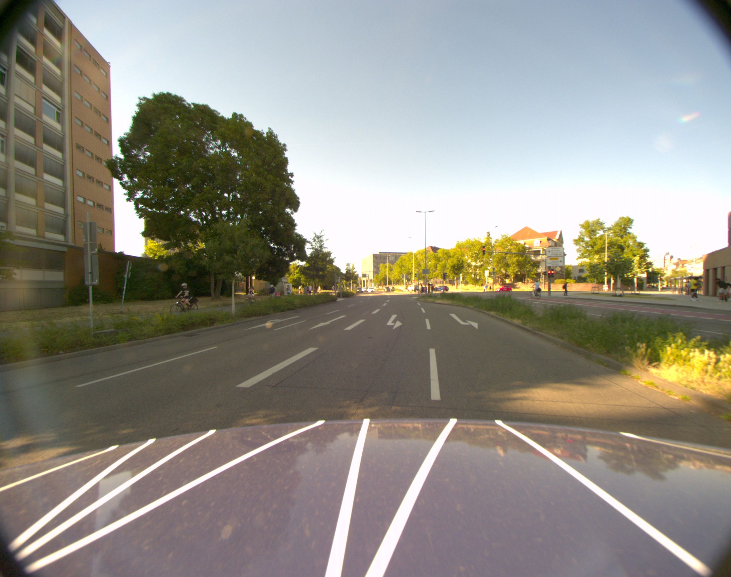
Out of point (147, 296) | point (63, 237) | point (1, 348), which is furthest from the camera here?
point (63, 237)

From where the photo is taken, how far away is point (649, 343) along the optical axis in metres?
4.62

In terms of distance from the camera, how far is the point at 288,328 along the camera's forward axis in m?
11.5

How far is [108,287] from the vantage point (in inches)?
948

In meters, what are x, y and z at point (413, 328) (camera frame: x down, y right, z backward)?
(1.48, 1.88, -10.31)

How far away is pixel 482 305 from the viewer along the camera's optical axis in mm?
14215

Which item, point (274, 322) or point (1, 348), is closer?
point (1, 348)

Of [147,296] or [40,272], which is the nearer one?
[40,272]

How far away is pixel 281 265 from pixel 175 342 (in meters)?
19.4

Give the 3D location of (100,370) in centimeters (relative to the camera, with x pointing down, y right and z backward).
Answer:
(183, -621, -598)

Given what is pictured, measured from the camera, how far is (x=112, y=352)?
24.6 feet

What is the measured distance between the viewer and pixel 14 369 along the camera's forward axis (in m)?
5.95

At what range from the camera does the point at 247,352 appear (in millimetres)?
7264

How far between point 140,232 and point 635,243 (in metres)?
108

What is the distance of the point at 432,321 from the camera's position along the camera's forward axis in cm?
1193

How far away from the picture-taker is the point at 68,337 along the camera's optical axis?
7190mm

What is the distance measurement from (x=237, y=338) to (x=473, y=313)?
38.5 ft

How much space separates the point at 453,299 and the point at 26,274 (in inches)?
1274

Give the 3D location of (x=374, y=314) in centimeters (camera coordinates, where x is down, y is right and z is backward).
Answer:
(143, 46, -1601)

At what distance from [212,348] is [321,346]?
346 cm

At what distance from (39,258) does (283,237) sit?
56.1ft

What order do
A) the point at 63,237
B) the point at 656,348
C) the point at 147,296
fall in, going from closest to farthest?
the point at 656,348 → the point at 147,296 → the point at 63,237

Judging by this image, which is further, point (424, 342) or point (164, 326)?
point (164, 326)
